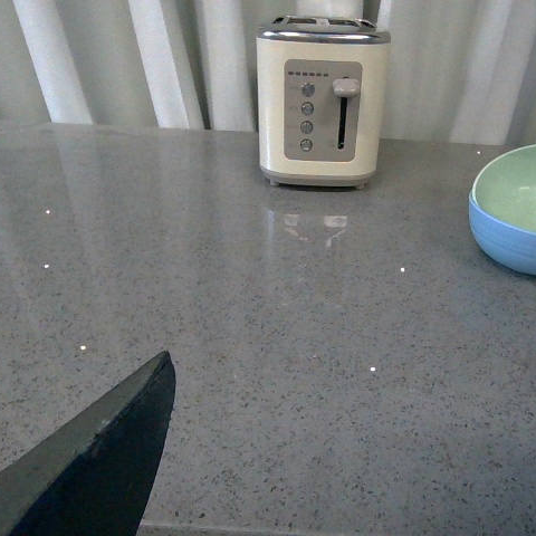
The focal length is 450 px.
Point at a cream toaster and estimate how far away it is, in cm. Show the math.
Position in the image: (321, 64)
Endpoints: (258, 98), (384, 104)
Apparent span = sqrt((384 - 258)**2 + (104 - 98)**2) = 126 px
Actual span ~ 14.5 cm
Depth = focal length * actual span / apparent span = 450 * 14.5 / 126 = 51.8 cm
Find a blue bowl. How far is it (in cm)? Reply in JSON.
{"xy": [534, 254], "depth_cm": 37.8}
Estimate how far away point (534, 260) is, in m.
0.383
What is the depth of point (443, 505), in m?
0.229
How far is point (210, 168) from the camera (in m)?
0.630
